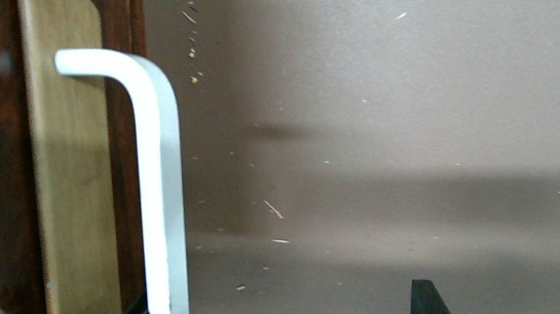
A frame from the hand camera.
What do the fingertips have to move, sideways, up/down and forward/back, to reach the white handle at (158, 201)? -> left: 1.5 inches, up: 1.9 inches, back: 1.7 inches
